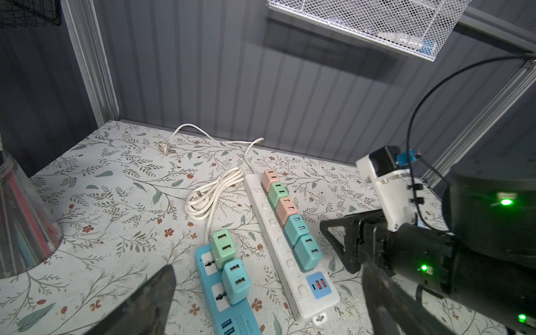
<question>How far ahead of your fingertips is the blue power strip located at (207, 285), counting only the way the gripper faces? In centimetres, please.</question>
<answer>11.4 cm.</answer>
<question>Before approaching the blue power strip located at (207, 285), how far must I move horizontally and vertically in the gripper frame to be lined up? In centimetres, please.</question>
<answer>Left: 8.7 cm, then down: 18.0 cm.</answer>
